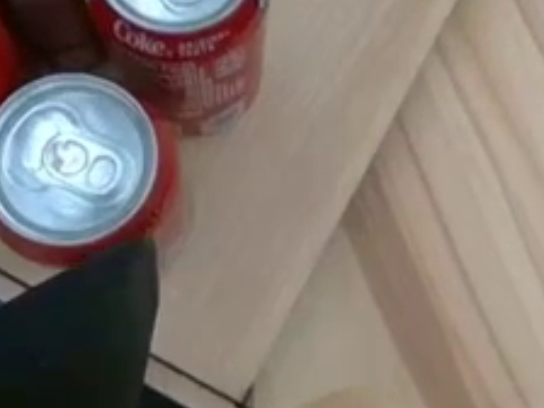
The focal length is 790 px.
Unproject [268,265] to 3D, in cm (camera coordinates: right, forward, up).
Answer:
(-0.1, 37.3, -2.8)

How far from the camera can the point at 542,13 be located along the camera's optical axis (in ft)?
1.459

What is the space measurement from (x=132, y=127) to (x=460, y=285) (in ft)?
0.748

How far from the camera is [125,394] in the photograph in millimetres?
98

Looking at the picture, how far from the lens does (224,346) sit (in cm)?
36.6

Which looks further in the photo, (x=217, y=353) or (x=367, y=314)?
(x=367, y=314)

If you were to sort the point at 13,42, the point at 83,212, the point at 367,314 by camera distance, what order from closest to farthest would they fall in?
the point at 83,212 → the point at 13,42 → the point at 367,314

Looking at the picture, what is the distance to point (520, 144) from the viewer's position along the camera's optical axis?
431mm

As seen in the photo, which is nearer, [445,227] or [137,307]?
[137,307]

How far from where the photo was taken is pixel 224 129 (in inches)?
15.05

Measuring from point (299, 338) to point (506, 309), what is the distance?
0.360 ft

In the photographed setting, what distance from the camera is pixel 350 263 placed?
418mm

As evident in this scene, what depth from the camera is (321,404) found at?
0.406 m

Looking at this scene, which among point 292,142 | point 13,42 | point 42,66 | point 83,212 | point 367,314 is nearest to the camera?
point 83,212

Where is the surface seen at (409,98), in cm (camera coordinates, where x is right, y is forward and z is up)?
(7.7, 43.3, 5.9)

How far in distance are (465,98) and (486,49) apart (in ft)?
0.108

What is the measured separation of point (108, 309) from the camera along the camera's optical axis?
0.090 metres

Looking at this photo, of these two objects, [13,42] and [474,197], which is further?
[474,197]

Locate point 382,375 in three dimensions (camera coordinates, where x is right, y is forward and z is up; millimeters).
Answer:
(57, 409, -86)

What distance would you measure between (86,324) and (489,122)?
0.379 meters

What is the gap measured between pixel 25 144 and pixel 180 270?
133mm

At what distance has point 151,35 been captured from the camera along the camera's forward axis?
0.866 feet

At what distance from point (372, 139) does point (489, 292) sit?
107mm
